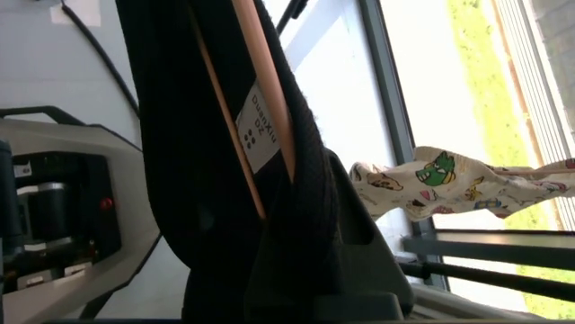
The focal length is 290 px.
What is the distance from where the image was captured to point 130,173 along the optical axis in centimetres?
81.7

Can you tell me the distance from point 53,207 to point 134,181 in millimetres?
254

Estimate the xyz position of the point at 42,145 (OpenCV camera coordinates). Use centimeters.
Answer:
(-69.5, -4.7, 83.5)

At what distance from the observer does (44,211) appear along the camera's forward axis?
2.660ft

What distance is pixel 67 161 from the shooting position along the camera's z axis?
33.45 inches

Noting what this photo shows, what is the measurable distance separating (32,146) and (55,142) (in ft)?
0.179

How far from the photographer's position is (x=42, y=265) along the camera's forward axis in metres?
0.805

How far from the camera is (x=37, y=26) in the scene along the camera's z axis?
1120mm

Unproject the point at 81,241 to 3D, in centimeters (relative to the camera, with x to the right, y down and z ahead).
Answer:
(-59.2, 23.4, 84.6)

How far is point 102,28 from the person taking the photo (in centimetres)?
118.3

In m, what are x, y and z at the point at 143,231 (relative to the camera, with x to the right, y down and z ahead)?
(-0.386, 0.193, 0.798)

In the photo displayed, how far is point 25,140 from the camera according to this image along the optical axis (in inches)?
32.35

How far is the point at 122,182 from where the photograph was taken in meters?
0.811

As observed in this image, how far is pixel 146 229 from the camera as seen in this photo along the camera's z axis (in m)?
0.800
